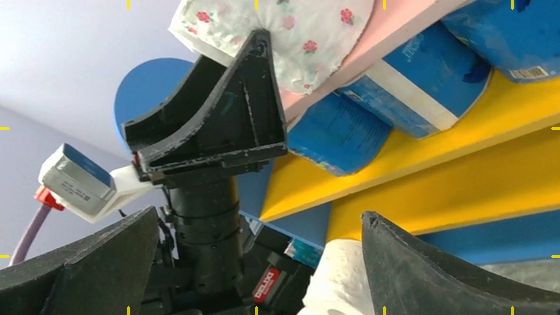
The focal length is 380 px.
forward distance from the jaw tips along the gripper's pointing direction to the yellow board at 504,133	13 centimetres
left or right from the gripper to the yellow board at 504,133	right
